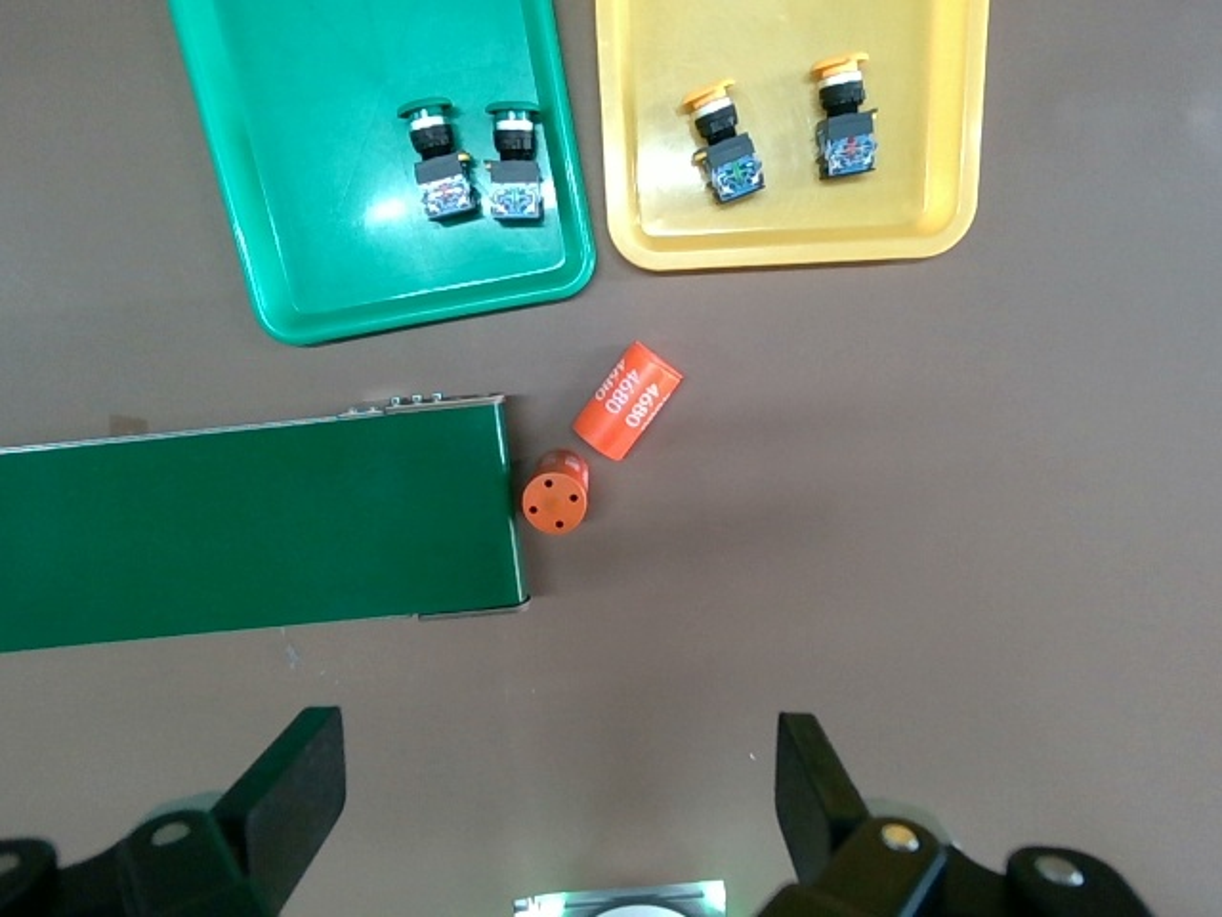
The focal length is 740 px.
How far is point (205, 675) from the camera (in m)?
0.630
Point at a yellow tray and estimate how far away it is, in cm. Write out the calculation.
Position in the image: (663, 48)
Edges: (604, 135), (978, 135)
Apparent size = 978 − 604 = 374 px
Actual size ≈ 26.3 cm
Distance = focal length × actual size ÷ apparent size = 740 × 26.3 ÷ 374 = 52.0 cm
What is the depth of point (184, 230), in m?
0.545
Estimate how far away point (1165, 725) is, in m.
0.655
